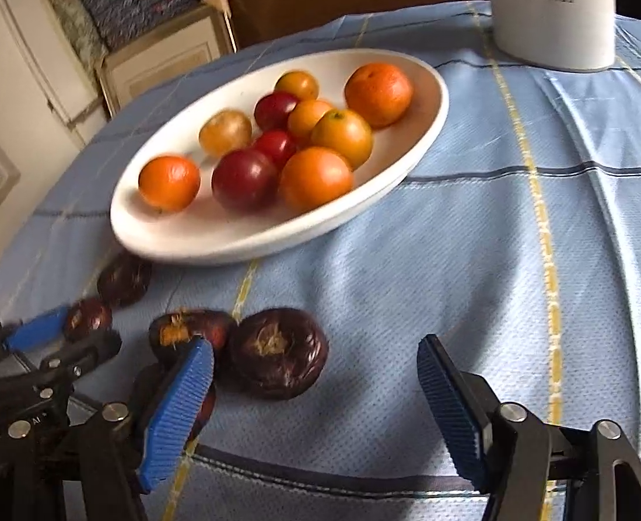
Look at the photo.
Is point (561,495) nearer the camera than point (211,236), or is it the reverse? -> Point (561,495).
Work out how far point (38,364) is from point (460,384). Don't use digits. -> Two hundred ninety-two millimetres.
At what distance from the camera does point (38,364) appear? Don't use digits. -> Two hundred ten millimetres.
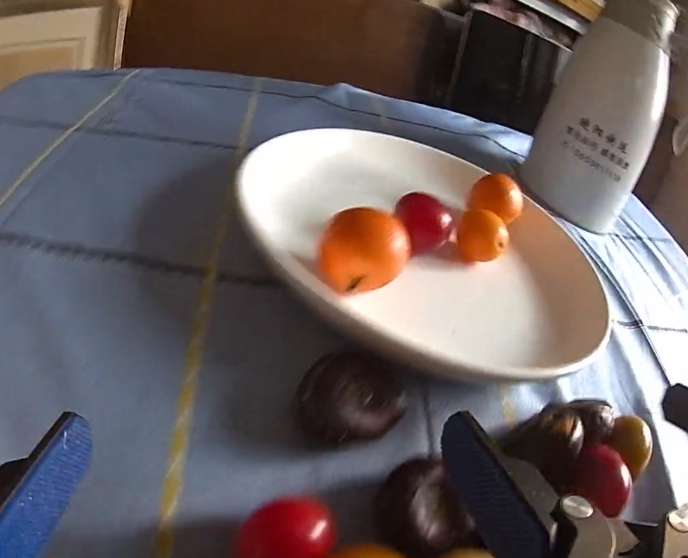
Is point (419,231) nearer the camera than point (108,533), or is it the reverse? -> Point (108,533).
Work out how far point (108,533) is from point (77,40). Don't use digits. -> One thousand one hundred sixteen millimetres.
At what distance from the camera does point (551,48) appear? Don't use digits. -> One thousand two millimetres.
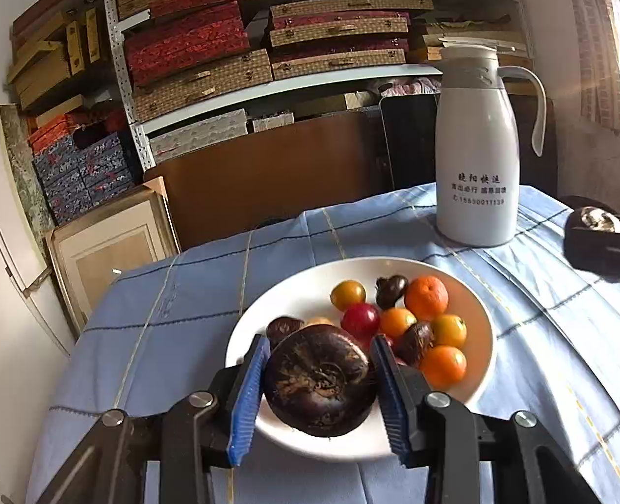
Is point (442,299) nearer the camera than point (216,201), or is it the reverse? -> Point (442,299).
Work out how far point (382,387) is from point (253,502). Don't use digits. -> One hundred eighty millimetres.
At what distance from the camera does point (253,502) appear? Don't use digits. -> One hundred seventy millimetres.
